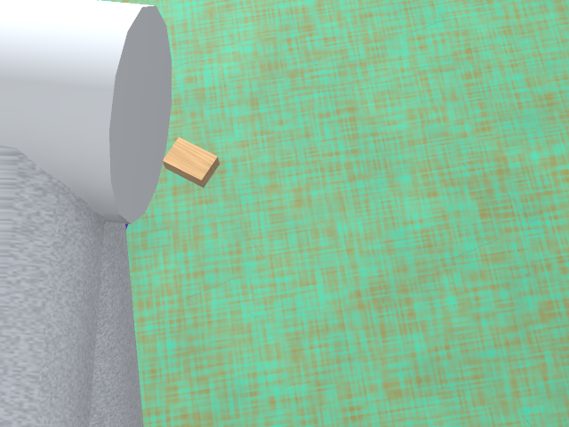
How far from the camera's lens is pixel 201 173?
2.544 feet

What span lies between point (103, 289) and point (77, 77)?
0.099 metres

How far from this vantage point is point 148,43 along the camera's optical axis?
0.346 metres

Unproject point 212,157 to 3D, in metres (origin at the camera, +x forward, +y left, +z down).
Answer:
(0.781, 0.056, -0.043)

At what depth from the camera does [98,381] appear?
40.6cm

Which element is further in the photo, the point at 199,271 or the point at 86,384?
the point at 199,271

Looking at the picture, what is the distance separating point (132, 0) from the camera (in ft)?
2.842

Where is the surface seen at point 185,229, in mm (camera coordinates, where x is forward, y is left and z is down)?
(770, 76, 13)

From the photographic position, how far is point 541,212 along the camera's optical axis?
2.488 ft

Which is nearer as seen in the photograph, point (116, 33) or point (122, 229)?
point (116, 33)

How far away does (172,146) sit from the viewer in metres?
0.787

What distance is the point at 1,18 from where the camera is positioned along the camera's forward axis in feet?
1.071

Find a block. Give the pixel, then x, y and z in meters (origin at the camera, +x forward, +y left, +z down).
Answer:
[191, 162], at (0.780, 0.073, -0.040)

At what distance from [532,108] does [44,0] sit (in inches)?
21.17

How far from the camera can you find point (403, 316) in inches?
28.75

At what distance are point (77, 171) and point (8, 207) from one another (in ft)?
0.081

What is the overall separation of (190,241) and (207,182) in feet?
0.168

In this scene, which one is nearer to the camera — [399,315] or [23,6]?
[23,6]
